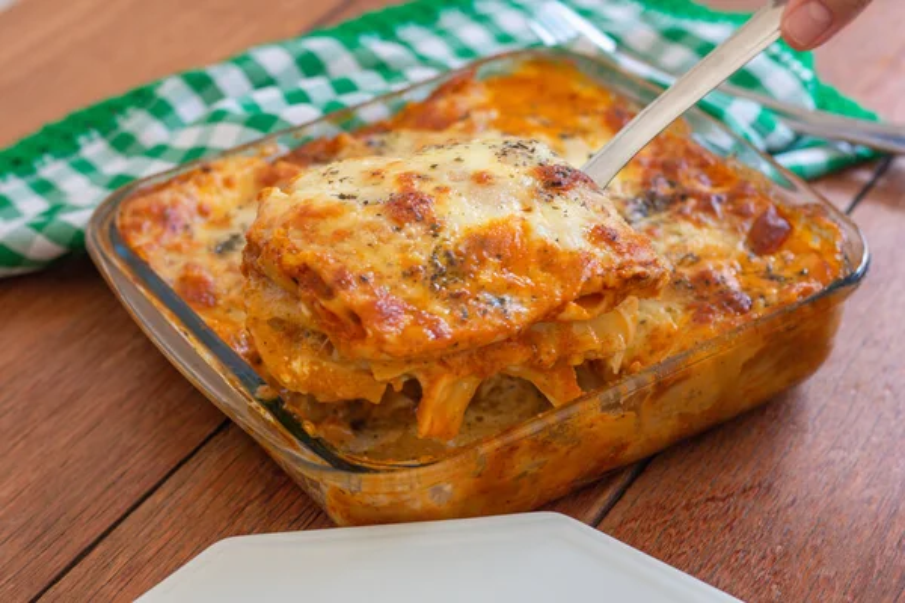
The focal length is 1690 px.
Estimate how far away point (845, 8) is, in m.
0.565
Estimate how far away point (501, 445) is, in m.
0.530
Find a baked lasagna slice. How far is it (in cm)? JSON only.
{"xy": [442, 278], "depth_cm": 52.2}
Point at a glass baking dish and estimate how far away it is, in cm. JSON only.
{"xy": [534, 440], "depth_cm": 53.9}
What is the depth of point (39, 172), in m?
0.738
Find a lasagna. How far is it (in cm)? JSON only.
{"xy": [475, 258], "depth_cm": 52.7}
